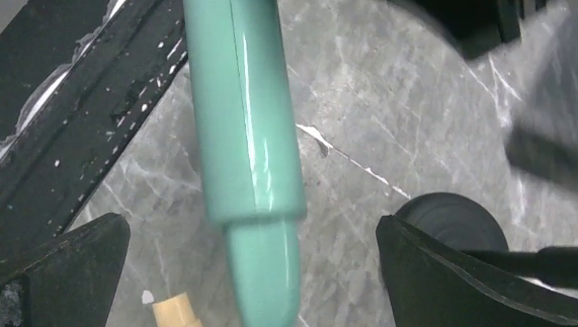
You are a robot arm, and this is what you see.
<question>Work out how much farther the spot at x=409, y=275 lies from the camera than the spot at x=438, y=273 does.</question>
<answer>0.020 m</answer>
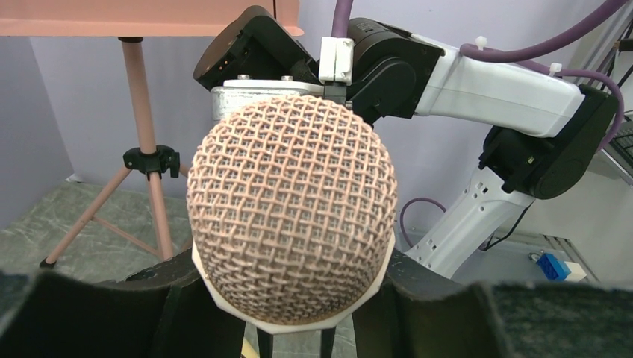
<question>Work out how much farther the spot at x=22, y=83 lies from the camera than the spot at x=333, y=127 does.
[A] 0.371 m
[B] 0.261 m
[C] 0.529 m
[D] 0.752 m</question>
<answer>C</answer>
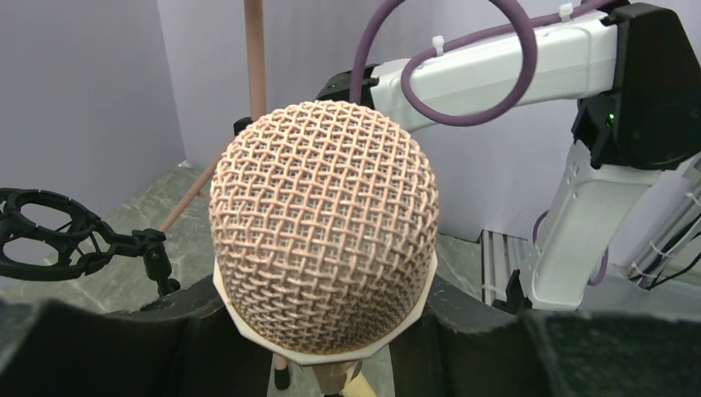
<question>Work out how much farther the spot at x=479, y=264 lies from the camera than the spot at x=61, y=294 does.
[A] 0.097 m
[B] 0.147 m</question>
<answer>B</answer>
